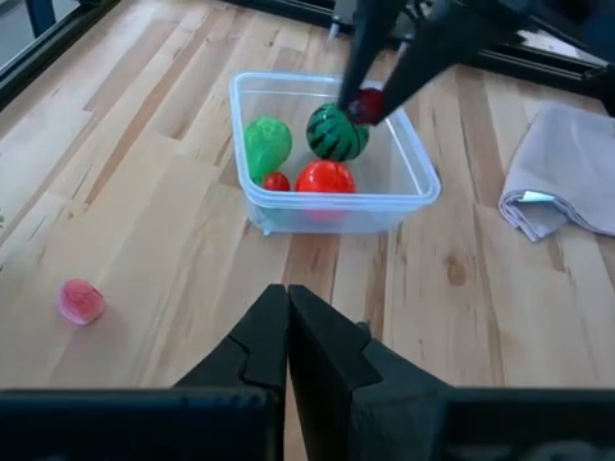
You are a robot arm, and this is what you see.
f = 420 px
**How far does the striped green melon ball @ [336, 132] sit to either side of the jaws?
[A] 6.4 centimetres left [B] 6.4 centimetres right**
[B] 6.4 centimetres right

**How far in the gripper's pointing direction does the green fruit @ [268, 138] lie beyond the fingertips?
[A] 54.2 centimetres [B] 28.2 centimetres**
[B] 28.2 centimetres

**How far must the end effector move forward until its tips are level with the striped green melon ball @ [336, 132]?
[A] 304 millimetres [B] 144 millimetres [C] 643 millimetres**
[A] 304 millimetres

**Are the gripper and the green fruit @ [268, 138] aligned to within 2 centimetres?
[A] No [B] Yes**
[B] Yes

